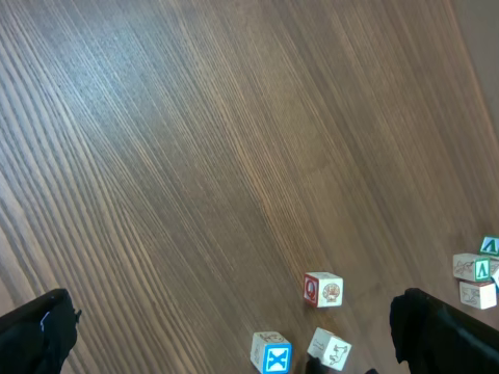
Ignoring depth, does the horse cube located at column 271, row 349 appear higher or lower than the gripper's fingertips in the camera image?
Lower.

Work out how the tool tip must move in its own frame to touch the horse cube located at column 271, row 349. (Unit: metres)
Right by 0.033 m, down by 0.214 m, forward by 0.155 m.

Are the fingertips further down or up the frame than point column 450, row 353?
Up.

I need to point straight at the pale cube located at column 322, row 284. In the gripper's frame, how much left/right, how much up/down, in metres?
Right by 0.088 m, down by 0.172 m.

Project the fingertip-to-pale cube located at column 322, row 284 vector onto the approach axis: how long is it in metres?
0.200 m.

